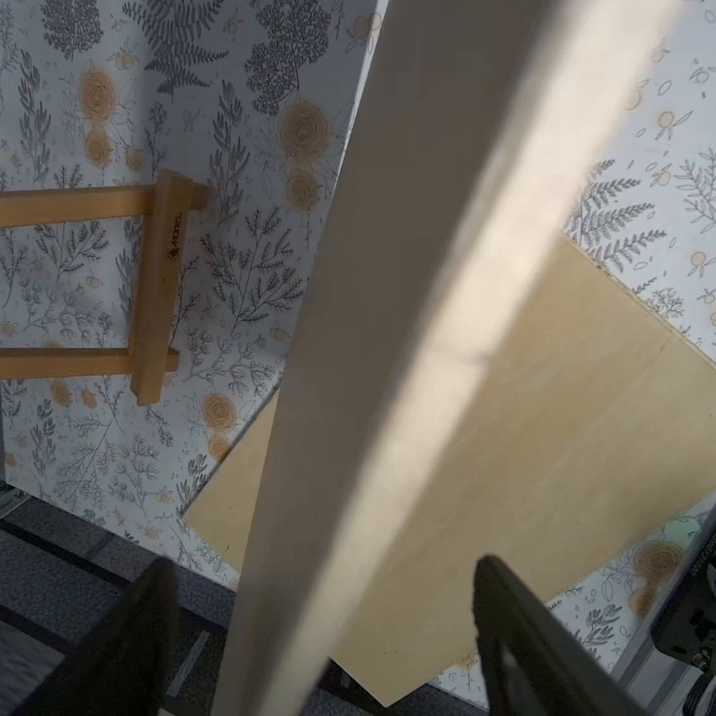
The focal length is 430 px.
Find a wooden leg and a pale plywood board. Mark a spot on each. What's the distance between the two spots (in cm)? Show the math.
Wooden leg: at (163, 238), depth ≈ 33.2 cm
Pale plywood board: at (605, 430), depth ≈ 32.6 cm
Difference across the image ≈ 36.4 cm
Depth difference = 33.2 − 32.6 = 0.6 cm
Straight-line distance = √(difference across the image² + depth difference²) = √(36.4² + 0.6²) = 36.4 cm
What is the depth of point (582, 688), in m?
0.058
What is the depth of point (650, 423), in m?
0.316
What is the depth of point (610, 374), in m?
0.315
